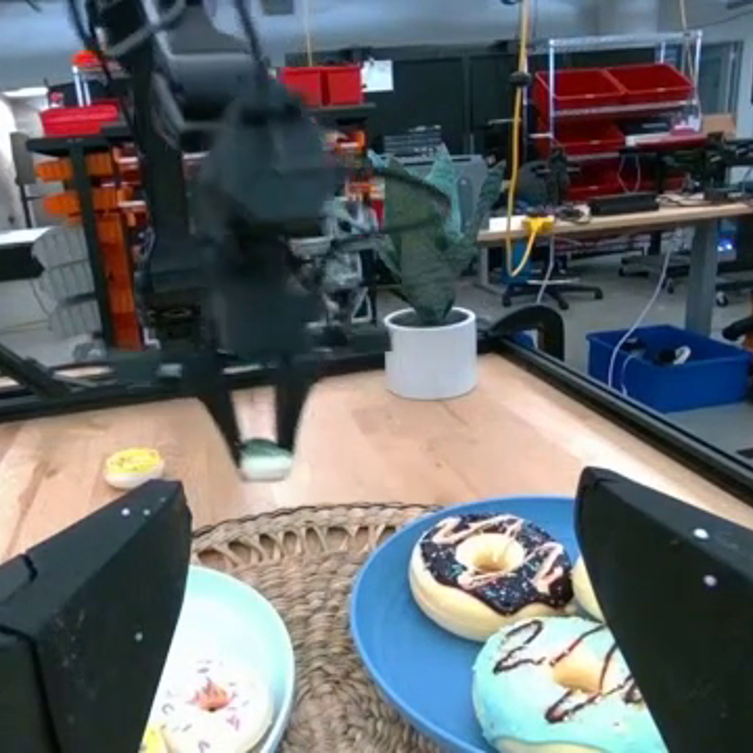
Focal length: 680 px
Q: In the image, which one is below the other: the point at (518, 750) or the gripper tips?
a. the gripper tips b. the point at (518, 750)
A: b
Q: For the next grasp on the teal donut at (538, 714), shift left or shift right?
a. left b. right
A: b
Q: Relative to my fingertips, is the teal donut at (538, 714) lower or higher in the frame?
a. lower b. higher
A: a
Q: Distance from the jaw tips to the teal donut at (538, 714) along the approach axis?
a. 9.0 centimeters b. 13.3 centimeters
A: a
